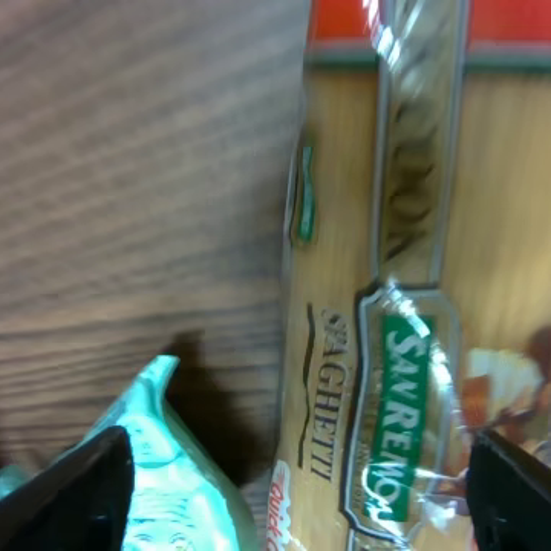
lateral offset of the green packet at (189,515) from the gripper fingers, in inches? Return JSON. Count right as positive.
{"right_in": -1.4}
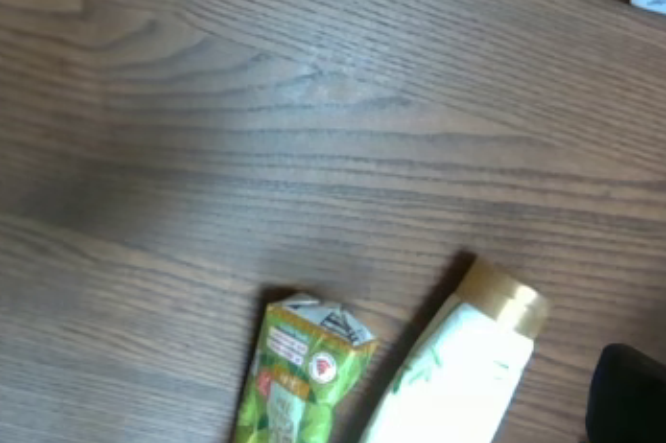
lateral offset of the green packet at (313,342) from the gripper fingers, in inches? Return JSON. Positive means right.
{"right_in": 1.3}
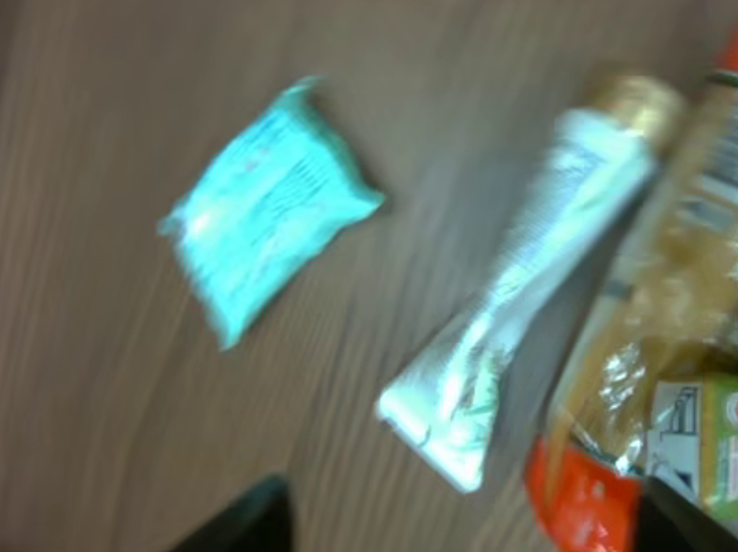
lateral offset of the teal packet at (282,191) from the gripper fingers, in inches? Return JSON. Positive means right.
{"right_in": -3.7}
